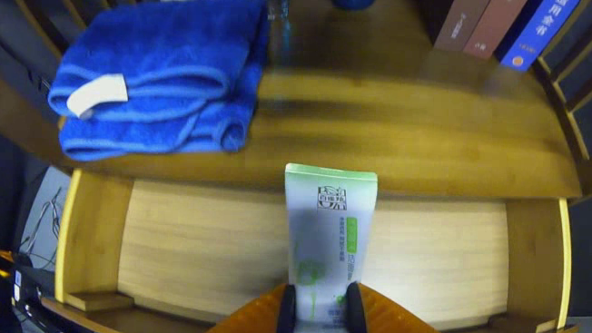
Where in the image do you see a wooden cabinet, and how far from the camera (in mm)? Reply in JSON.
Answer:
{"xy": [328, 151], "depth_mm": 233}

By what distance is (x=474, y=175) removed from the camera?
8.56 inches

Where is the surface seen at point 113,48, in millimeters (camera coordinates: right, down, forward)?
(-162, -118, 205)

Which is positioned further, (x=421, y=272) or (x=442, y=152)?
(x=421, y=272)

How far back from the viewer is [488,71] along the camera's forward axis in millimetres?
267

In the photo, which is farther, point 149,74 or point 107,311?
point 107,311

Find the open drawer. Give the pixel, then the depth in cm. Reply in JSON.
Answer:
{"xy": [191, 246], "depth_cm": 31.4}

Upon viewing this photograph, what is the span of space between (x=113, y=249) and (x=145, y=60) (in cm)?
24.9

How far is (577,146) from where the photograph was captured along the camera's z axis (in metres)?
0.204

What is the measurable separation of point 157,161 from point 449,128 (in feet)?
0.839

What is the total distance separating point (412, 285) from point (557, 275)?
167 mm

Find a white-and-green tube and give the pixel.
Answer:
[328,241]

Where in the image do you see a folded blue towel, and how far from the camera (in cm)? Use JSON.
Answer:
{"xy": [163, 73], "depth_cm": 19.8}

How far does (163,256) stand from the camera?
0.310m

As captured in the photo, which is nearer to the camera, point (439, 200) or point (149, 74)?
point (149, 74)

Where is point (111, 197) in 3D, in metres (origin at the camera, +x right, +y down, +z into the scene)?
(-0.215, 0.039, 0.295)

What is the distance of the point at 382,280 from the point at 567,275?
20.9 centimetres

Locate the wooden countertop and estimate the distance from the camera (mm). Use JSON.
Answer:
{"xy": [390, 133], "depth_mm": 237}

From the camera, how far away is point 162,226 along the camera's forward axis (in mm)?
322

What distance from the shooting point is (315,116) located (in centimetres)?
24.7

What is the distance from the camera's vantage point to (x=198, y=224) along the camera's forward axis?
323 millimetres

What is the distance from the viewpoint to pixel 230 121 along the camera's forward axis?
21.6 cm
